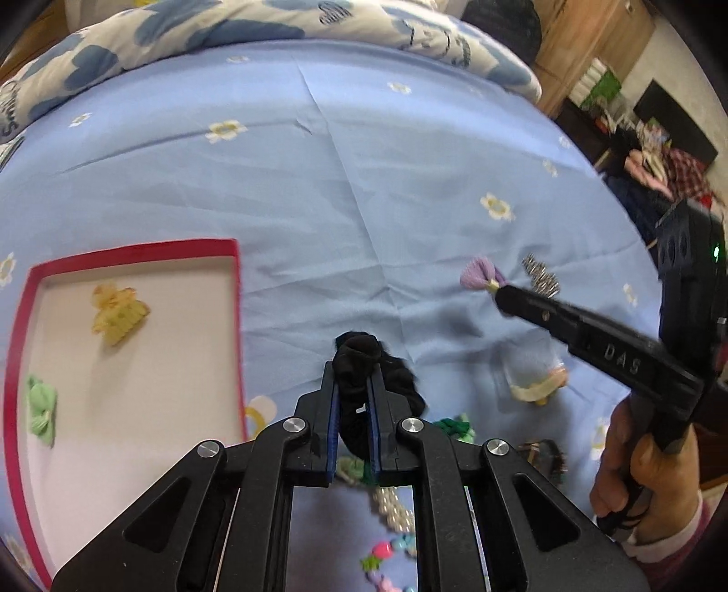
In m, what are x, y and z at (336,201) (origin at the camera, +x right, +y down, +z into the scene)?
(-0.013, -0.085, 0.234)

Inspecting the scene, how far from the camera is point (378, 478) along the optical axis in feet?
0.210

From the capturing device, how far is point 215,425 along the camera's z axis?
5.46 inches

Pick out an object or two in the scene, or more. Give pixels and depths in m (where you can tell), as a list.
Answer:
- red-rimmed box [136, 251]: 0.155 m
- dark clip [546, 455]: 0.162 m
- green scrunchie [455, 426]: 0.153 m
- purple bow [478, 273]: 0.190 m
- green bow [41, 407]
- black scrunchie [359, 350]: 0.117 m

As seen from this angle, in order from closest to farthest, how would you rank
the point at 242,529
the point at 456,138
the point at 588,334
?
the point at 242,529
the point at 588,334
the point at 456,138

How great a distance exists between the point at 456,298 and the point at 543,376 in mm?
110

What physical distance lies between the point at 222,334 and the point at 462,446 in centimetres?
15.1

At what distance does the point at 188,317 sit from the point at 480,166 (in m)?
0.387

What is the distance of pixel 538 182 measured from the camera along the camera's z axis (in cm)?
36.9

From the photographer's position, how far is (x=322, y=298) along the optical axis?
192 millimetres

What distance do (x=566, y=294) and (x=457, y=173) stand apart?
19.9cm

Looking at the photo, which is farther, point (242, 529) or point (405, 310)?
point (405, 310)

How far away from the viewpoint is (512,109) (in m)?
0.561

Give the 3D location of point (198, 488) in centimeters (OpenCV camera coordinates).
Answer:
(-3.6, 4.5, 4.9)

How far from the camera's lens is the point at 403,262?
22.0 centimetres

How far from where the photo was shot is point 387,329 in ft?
0.628

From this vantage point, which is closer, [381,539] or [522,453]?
[381,539]

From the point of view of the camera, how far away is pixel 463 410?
17.4 centimetres
